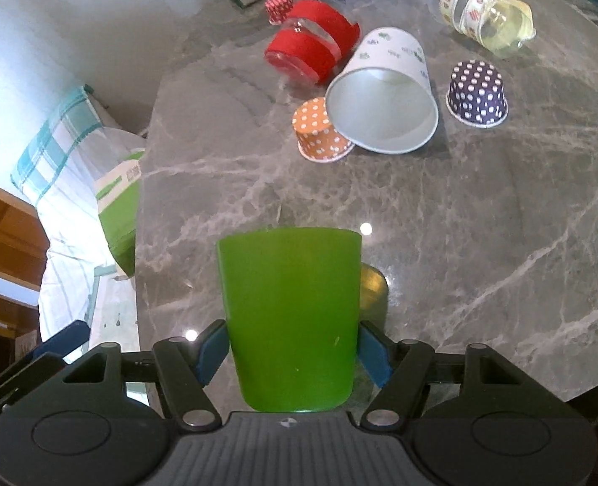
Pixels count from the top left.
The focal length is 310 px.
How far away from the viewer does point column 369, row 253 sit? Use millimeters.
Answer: Around 188 mm.
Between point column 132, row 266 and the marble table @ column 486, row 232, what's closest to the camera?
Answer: It looks like the marble table @ column 486, row 232 is nearer.
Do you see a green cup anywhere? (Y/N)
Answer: Y
